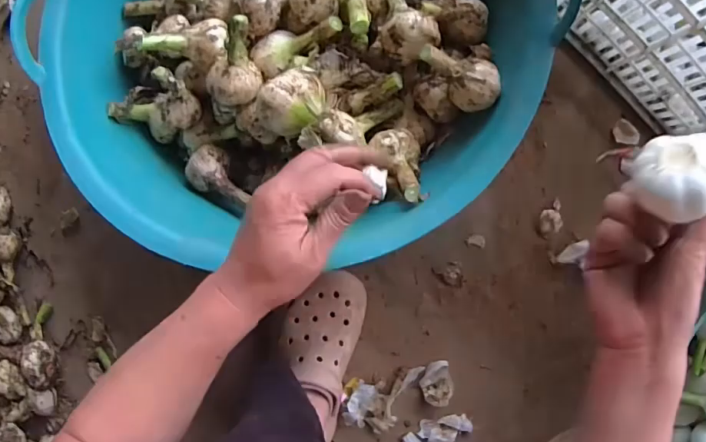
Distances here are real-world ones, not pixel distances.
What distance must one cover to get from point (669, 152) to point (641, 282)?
8.4cm

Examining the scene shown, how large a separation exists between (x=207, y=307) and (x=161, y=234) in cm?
16.0

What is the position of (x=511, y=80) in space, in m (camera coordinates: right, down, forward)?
(0.153, -0.140, 0.437)

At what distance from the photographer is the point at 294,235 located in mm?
303

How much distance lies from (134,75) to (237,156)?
0.176m

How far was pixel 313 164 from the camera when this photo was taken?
0.316m

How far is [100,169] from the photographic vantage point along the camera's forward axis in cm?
44.1

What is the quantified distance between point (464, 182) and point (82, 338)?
0.605 m

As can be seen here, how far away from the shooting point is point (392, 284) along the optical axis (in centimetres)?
60.2

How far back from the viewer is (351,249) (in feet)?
1.377

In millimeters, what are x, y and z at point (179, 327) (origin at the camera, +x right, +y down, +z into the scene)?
(-124, 73, 312)

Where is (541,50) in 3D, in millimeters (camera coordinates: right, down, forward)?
(178, -167, 414)

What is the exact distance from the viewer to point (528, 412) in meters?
0.620

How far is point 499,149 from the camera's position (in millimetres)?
419

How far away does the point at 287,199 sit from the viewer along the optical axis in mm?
300

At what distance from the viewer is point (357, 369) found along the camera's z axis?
0.611 metres
